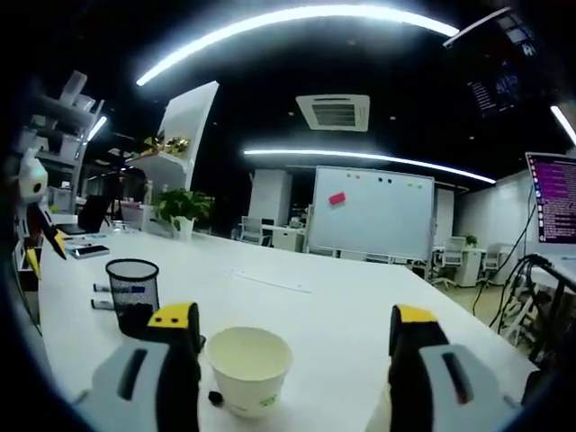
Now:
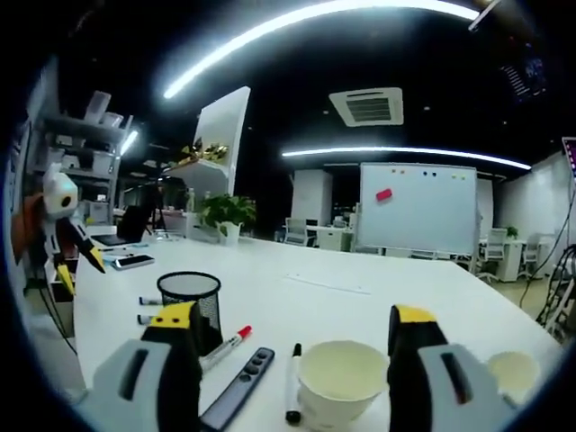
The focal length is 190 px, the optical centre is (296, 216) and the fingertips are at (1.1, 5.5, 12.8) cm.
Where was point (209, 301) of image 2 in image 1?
[147, 284]
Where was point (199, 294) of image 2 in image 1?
[139, 278]
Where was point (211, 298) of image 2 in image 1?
[150, 282]
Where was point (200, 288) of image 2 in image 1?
[140, 273]
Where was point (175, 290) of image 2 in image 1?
[119, 273]
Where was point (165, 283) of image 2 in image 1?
[111, 268]
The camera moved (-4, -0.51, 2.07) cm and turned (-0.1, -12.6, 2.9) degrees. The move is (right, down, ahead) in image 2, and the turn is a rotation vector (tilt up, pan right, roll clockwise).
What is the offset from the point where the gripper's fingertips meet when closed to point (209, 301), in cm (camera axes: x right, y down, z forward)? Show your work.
Same point in image 1: (147, 284)
Lens distortion: too large to triangulate
Depth ≈ 19.2 cm
Right of the camera ≈ -10.4 cm
Down from the camera ≈ 10.1 cm
Offset = (right, down, depth) - fingertips = (-10.4, 10.1, 19.2) - (1.1, 5.5, 12.8) = (-11.5, 4.6, 6.4) cm
Between the fingers? no
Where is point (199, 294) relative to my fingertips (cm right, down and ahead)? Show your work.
Same point in image 1: (139, 278)
Lens distortion: too large to triangulate
Depth ≈ 17.8 cm
Right of the camera ≈ -10.8 cm
Down from the camera ≈ 8.7 cm
Offset = (right, down, depth) - fingertips = (-10.8, 8.7, 17.8) - (1.1, 5.5, 12.8) = (-11.9, 3.2, 5.0) cm
Between the fingers? no
